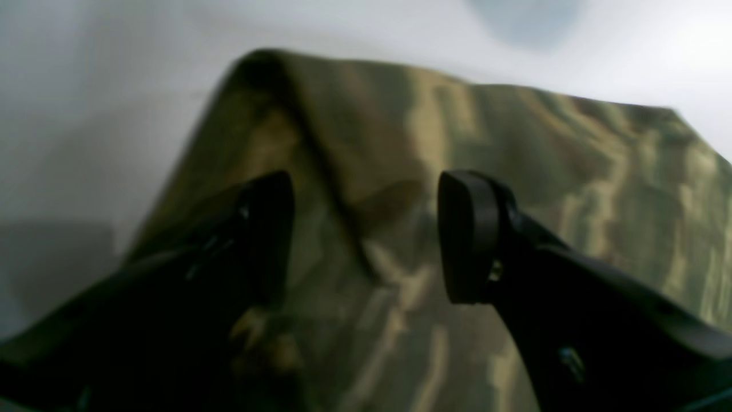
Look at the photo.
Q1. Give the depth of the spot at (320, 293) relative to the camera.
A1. Roughly 4.8 inches.

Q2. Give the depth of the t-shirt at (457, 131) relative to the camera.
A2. Roughly 5.2 inches.

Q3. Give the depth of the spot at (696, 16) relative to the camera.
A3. Roughly 9.0 inches.

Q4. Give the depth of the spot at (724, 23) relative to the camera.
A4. Roughly 9.5 inches.

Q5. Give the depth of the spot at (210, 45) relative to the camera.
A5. Roughly 4.7 inches.

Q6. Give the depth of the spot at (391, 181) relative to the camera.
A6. Roughly 5.0 inches.

